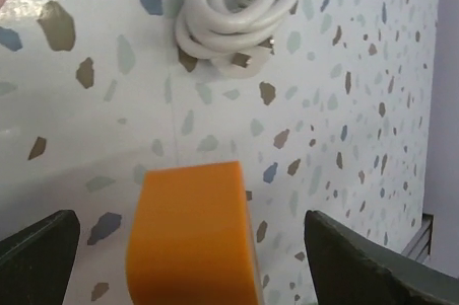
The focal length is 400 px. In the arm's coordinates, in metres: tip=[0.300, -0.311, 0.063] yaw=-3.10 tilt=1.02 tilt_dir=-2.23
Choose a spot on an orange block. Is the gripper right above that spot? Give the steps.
Orange block: at (195, 288)
Spot straight below the gripper: (111, 196)
Error right in the image ≈ -0.034 m (measured parallel to the ground, though from here the point appears right of the landing spot)
Error up in the image ≈ -0.003 m
Image right, in the arm's axes = (cos(yaw), sin(yaw)) = (cos(-3.10), sin(-3.10)) = (-0.999, -0.042)
Image up, in the arm's axes = (-sin(yaw), cos(yaw)) = (0.042, -0.999)
Move = error right · image right + error up · image up = -0.034 · (-0.999, -0.042) + (-0.003) · (0.042, -0.999) = (0.034, 0.004) m
New position = tip + move = (0.300, -0.311) + (0.034, 0.004) = (0.334, -0.307) m
Length of the move = √(0.034² + 0.004²) = 0.034 m
Lined up (within 0.02 m)? 0.034 ≥ 0.02, so no
